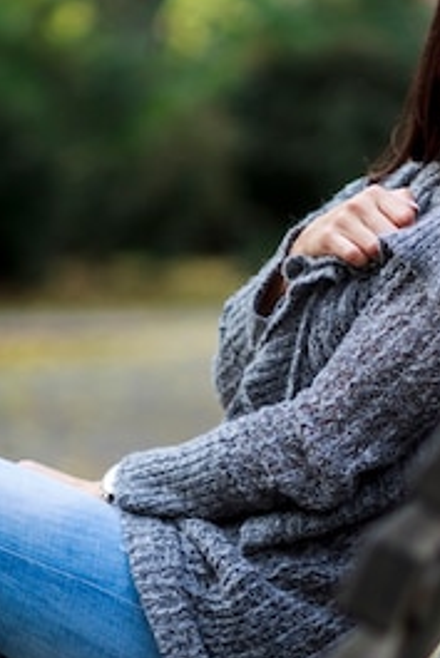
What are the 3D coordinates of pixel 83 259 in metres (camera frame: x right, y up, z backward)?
(-1.56, 0.79, -26.29)

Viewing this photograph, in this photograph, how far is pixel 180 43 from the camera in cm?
3580

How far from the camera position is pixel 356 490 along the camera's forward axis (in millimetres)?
3178

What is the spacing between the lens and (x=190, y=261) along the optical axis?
26914 mm

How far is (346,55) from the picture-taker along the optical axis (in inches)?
1007

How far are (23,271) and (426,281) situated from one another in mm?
21847

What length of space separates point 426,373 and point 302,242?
15.5 inches

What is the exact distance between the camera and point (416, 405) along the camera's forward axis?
10.3 ft

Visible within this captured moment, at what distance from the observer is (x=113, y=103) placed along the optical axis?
2639 centimetres

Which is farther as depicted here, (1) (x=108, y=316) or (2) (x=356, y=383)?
(1) (x=108, y=316)

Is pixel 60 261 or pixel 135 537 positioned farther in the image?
pixel 60 261

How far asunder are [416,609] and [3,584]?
1.10 metres

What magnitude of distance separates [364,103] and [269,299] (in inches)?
871

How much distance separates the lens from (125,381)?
1638 centimetres

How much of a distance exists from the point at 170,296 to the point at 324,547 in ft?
72.6

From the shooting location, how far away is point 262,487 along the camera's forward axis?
3.18 m

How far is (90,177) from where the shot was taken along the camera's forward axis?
25351 mm

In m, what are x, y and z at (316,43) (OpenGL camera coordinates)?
(1.08, 3.17, -25.67)

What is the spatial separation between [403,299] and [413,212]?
0.84ft

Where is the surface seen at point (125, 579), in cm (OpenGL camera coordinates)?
(-13, -35, -317)

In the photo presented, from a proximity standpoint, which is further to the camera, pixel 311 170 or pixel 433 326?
pixel 311 170
